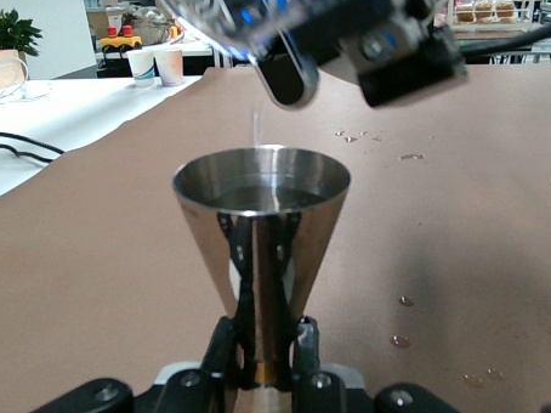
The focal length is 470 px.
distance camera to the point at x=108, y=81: 51 in
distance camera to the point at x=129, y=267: 15 in
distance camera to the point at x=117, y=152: 27 in
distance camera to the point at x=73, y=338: 12 in
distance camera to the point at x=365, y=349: 11 in
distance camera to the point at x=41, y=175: 24 in
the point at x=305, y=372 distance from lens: 5 in
